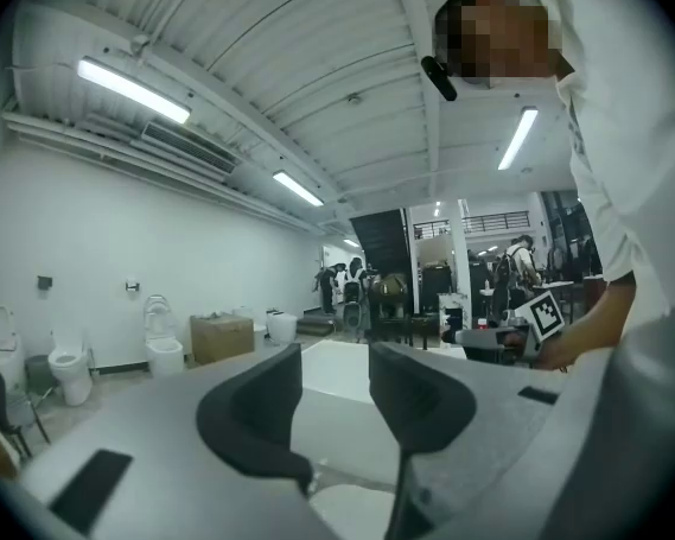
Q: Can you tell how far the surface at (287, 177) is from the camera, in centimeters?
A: ~217.1 centimeters
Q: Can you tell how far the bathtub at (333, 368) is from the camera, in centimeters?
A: ~104.1 centimeters
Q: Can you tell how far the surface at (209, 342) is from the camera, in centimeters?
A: ~188.4 centimeters
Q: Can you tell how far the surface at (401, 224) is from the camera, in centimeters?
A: ~418.2 centimeters
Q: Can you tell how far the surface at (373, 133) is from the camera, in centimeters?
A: ~185.4 centimeters
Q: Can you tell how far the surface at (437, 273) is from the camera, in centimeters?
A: ~330.6 centimeters
